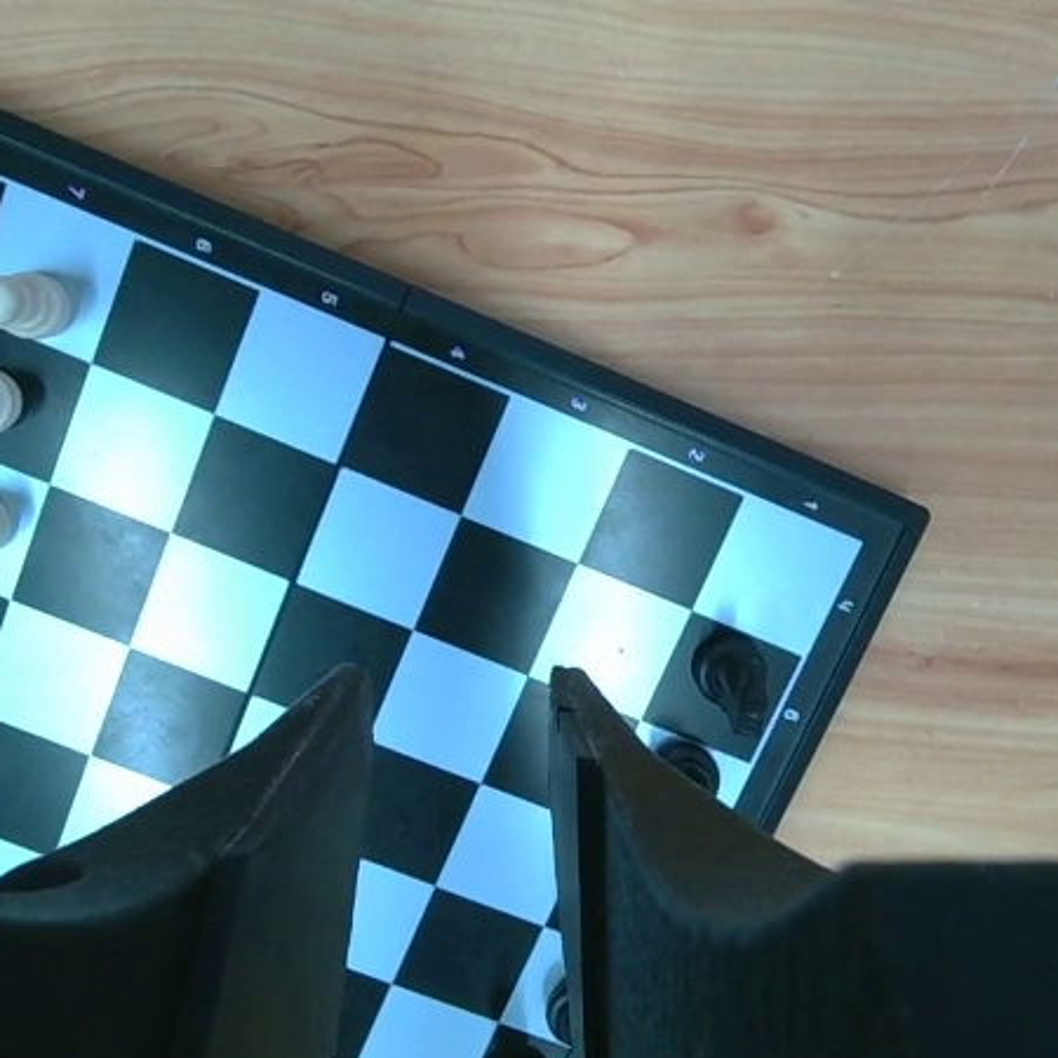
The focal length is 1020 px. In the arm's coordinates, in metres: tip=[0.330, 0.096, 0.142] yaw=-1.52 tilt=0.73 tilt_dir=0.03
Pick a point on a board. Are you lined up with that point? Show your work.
Board: pixel (288, 353)
Going straight down, the gripper lands at: (467, 576)
Gap right in the picture ≈ -0.043 m
Gap up in the picture ≈ 0.055 m
Picture right, in the arm's axes = (cos(yaw), sin(yaw)) = (cos(-1.52), sin(-1.52)) = (0.051, -0.999)
Picture up, in the arm's axes = (-sin(yaw), cos(yaw)) = (0.999, 0.051)
Move = gap right · picture right + gap up · picture up = -0.043 · (0.051, -0.999) + 0.055 · (0.999, 0.051) = (0.053, 0.046) m
Goal = tip + move = (0.330, 0.096) + (0.053, 0.046) = (0.383, 0.142) m
Length of the move = √(0.053² + 0.046²) = 0.070 m
Lined up (within 0.02 m)? 0.070 ≥ 0.02, so no
